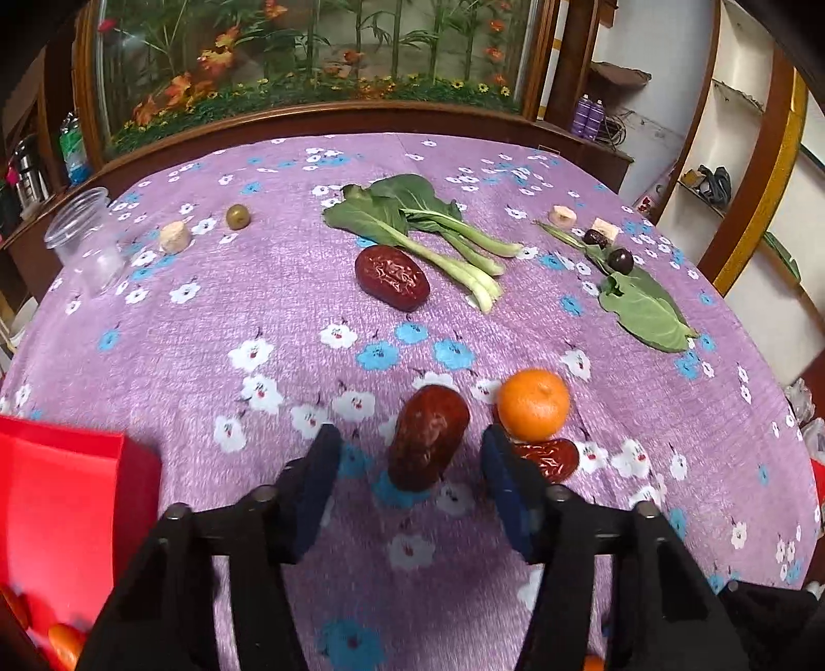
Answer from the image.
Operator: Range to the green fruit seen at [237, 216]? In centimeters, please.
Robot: 24.1 cm
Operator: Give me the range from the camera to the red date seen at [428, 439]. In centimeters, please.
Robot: 12.2 cm
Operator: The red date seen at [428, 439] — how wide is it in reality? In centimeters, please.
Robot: 2.7 cm
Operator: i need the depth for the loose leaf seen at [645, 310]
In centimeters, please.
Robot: 21.9 cm
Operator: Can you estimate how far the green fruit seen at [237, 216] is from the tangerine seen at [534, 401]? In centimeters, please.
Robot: 28.0 cm
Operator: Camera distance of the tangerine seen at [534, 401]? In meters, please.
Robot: 0.134 m
